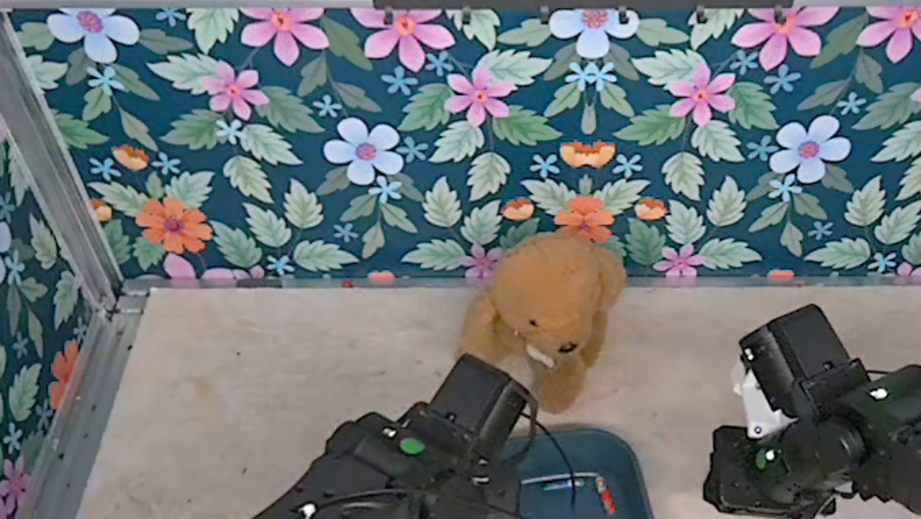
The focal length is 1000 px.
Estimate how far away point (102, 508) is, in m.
1.036
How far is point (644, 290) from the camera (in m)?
1.233
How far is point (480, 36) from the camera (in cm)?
101.6
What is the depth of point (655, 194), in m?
1.167
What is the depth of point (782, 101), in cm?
108.0
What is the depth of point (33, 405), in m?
1.133
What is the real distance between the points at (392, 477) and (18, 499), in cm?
68.9
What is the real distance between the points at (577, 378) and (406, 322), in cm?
23.2
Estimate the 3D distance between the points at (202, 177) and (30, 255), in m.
0.208
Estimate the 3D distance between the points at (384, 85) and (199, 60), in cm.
19.0
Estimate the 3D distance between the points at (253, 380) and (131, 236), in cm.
25.3
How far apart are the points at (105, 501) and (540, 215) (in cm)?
57.7
